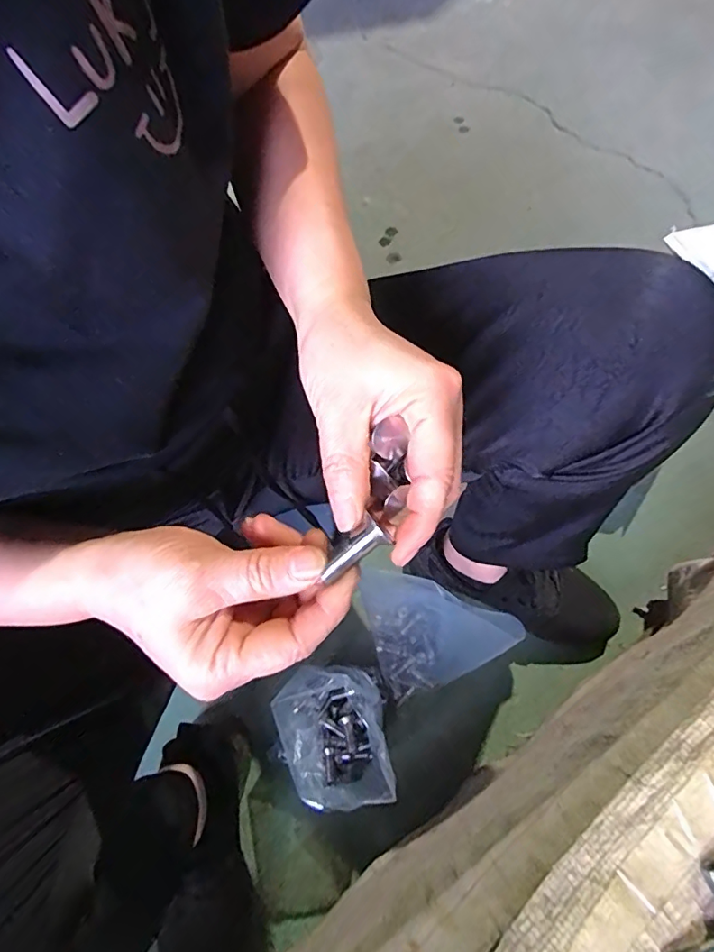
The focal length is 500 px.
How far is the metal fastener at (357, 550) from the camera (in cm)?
21.3
